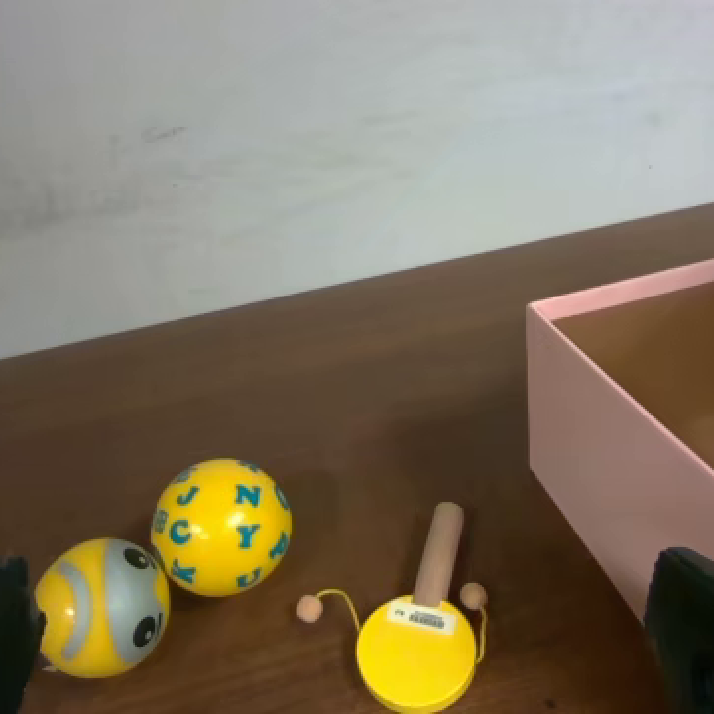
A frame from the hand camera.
If a bug swapped left and right in a detector, which object would it wrongly call the left one, the ball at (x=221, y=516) or the wooden handle?
=> the wooden handle
Gust hitting the ball on its outward-facing side: would it move left or right in the photo?
=> right
